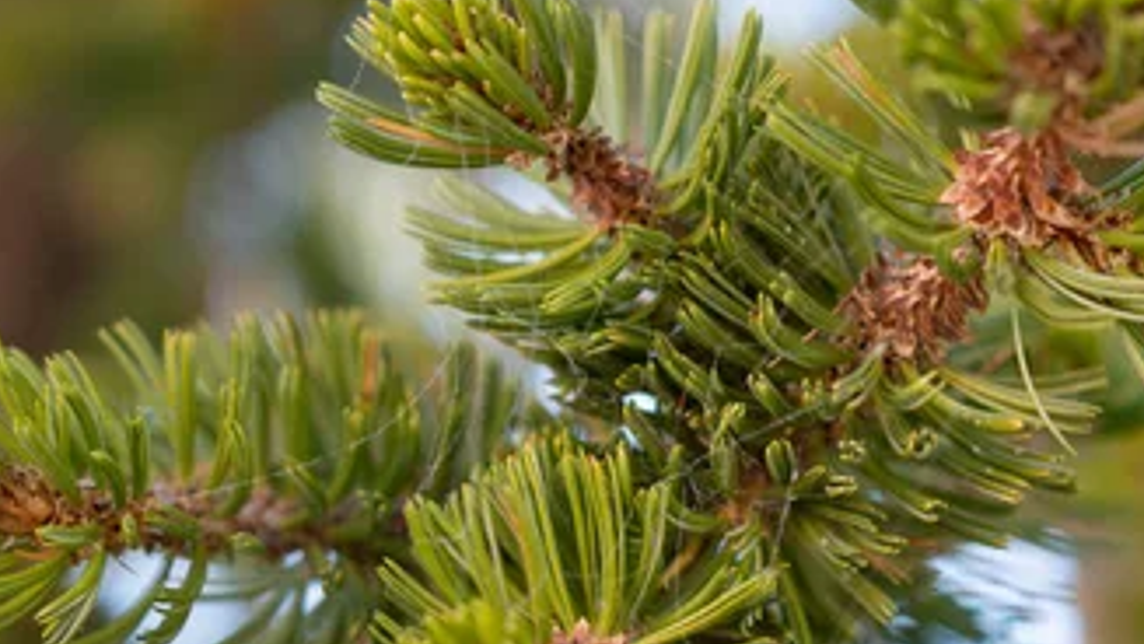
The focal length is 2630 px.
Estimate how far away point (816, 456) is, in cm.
44.5
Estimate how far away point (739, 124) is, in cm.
43.5
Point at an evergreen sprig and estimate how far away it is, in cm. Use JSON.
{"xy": [673, 355], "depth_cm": 43.1}
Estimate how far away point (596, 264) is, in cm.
43.5
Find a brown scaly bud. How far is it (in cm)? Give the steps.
Location: (1030, 197)
Edges: (956, 162), (1110, 257)
Apparent span = √((1110 − 956)² + (257 − 162)²) = 181 px
Actual span ≈ 2.8 cm
Depth = focal length × actual span / apparent span = 2630 × 2.8 / 181 = 40.7 cm
